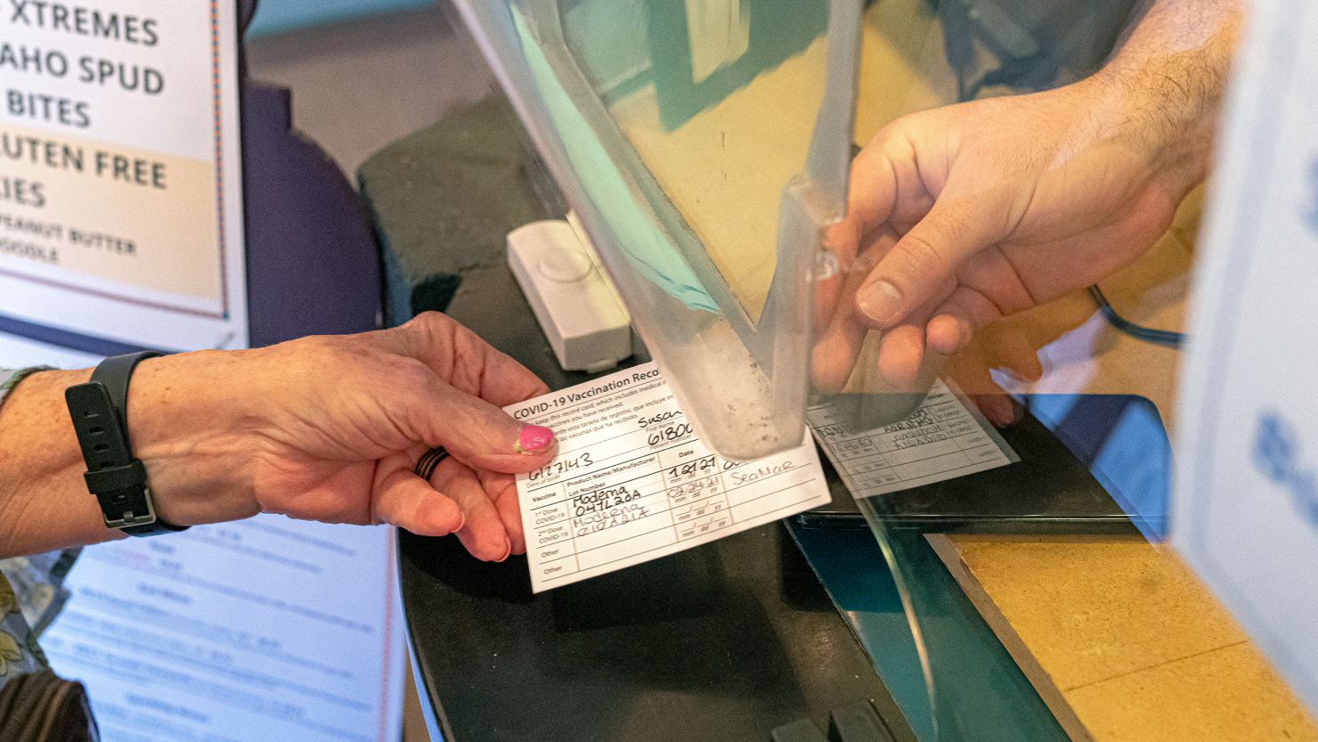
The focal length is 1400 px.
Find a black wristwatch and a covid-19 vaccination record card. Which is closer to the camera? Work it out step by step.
Black wristwatch: pixel (114, 448), depth ≈ 51.7 cm
Covid-19 vaccination record card: pixel (642, 480), depth ≈ 46.1 cm
Compare the depths: 46.1 < 51.7
Closer to the camera: covid-19 vaccination record card
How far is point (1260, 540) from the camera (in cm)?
28.5
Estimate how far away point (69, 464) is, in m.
0.53
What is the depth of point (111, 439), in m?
0.52
